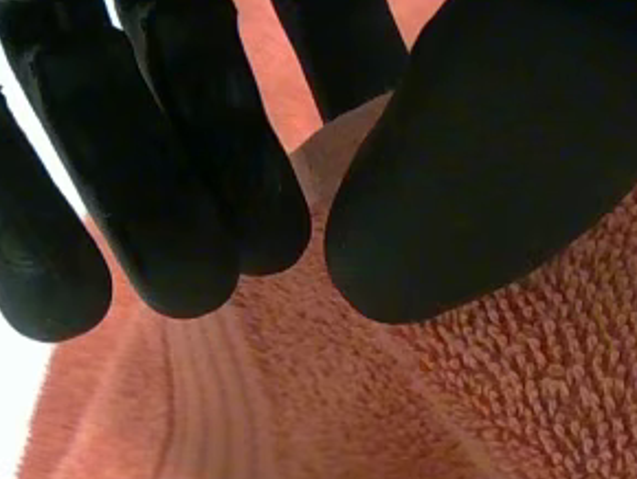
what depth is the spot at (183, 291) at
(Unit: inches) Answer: roughly 4.8 inches
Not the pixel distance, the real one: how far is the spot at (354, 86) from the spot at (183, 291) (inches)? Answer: roughly 2.0 inches
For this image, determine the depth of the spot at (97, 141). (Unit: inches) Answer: roughly 4.8 inches
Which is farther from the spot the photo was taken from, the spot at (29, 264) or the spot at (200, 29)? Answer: the spot at (200, 29)
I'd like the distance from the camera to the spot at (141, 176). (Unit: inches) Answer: roughly 4.8 inches
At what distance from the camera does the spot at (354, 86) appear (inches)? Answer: roughly 5.9 inches
